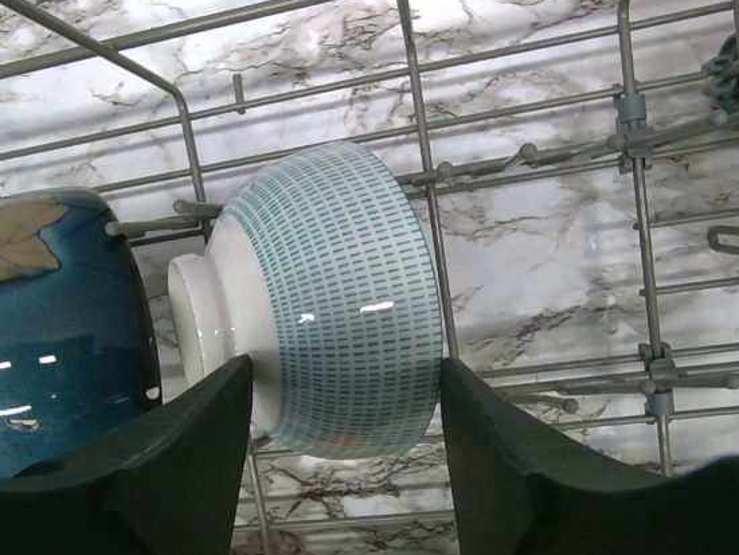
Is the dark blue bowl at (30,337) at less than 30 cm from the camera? Yep.
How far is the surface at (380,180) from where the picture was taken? Around 14.9 cm.
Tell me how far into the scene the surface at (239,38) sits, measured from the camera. Around 28.7 cm.
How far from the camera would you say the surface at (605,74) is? Around 26.2 cm.
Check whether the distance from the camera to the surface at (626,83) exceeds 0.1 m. Yep.
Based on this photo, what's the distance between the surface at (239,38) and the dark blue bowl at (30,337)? Around 20.1 cm.
